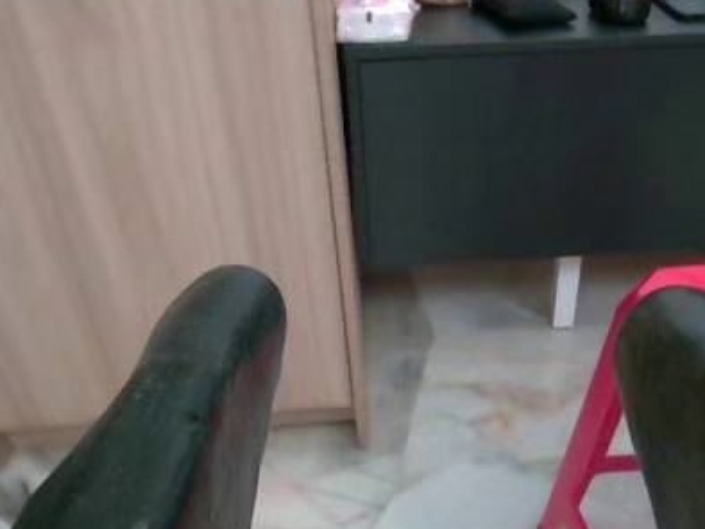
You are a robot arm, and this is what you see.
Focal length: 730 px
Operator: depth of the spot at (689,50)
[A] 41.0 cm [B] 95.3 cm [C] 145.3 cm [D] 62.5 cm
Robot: [B] 95.3 cm
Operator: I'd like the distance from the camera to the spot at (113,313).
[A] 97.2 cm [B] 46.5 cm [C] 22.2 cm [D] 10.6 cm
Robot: [A] 97.2 cm
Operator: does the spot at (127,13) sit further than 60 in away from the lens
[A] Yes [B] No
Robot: [B] No
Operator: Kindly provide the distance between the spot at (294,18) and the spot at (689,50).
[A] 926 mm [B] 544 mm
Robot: [B] 544 mm
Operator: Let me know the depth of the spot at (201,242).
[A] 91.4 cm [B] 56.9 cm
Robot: [A] 91.4 cm
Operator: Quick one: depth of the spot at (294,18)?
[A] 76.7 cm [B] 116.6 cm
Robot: [A] 76.7 cm
